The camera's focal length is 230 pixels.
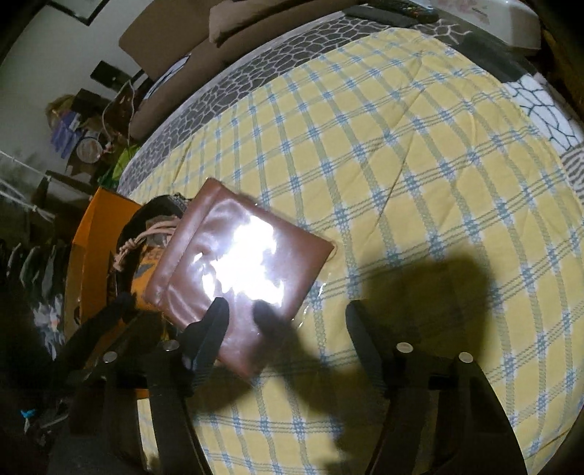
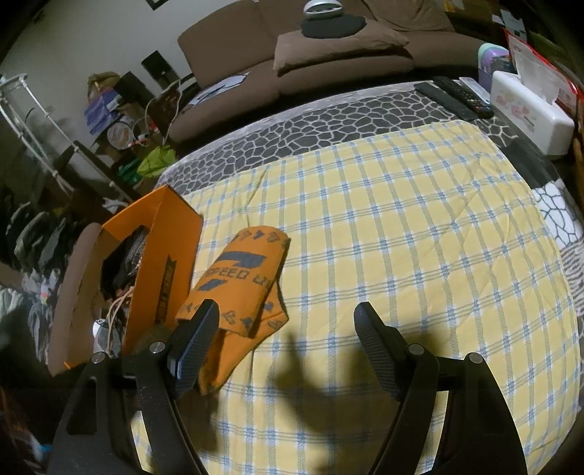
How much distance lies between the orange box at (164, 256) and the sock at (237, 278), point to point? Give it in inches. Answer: I get 4.4 inches.
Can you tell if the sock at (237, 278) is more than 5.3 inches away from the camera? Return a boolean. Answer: True
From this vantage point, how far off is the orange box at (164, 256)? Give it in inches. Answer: Approximately 10.0 inches.
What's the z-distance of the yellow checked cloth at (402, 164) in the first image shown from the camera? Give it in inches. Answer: Depth: 5.5 inches.
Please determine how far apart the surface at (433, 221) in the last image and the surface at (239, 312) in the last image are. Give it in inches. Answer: I'd say 8.8 inches.
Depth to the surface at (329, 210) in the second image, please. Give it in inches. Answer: Roughly 10.7 inches.
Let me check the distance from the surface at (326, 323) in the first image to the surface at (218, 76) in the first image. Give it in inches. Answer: The distance is about 20.4 inches.
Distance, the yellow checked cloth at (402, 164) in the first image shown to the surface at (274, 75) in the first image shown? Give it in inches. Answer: It's about 9.7 inches.
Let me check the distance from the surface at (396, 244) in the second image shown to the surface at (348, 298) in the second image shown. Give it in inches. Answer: About 3.0 inches, straight-line.
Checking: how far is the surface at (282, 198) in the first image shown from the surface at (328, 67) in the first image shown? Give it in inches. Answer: Straight line: 7.4 inches.
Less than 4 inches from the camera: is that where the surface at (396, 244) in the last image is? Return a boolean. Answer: False
